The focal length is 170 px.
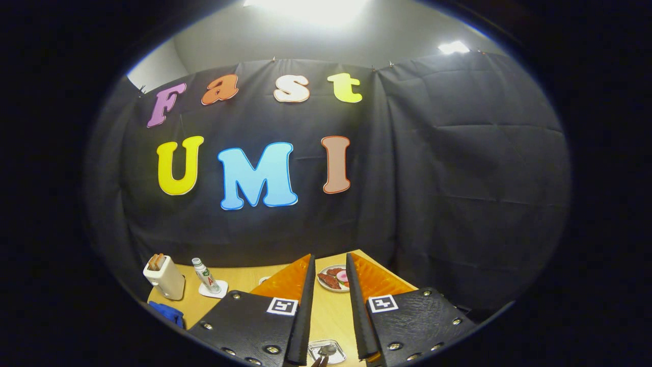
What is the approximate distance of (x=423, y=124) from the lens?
73.5 centimetres

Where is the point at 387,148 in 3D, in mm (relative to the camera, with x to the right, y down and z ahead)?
(351, -289, 945)

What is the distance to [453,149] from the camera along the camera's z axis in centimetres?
60.0

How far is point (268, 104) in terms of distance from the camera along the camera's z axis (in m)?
0.676

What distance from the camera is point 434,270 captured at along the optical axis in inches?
26.37

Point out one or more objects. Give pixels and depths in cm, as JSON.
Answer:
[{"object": "table", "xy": [331, 311], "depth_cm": 41.8}]

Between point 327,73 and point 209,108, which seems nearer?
point 209,108

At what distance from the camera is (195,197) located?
57.7 cm

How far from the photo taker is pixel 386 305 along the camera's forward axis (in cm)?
6.0

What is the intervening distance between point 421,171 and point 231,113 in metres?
1.014

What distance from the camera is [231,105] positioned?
1.977 ft

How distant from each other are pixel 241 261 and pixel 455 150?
1188mm

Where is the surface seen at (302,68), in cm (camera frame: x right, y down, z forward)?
(-16.3, -83.6, 72.8)

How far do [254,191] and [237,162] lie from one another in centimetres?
17.1

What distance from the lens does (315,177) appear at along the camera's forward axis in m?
0.792

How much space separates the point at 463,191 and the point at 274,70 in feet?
3.941

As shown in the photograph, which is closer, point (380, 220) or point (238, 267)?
point (238, 267)
